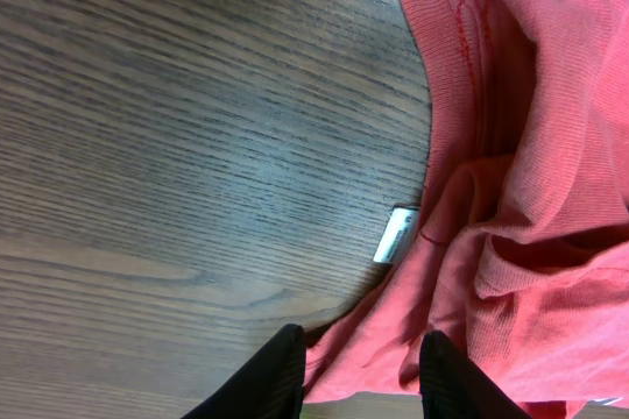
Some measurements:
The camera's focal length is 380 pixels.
<question>Please find the distance between the white label at (x=400, y=232) and the gripper's fingertips. Roughly is fine.</question>
<answer>0.07 m.</answer>
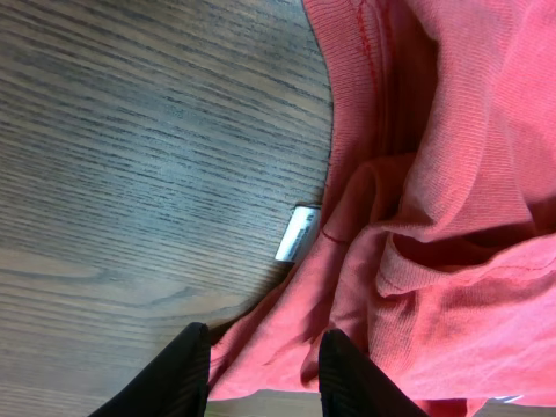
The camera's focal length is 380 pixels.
<question>Please find the distance between the white label at (x=301, y=232) and the gripper's fingertips. Roughly is fine.</question>
<answer>0.07 m.</answer>
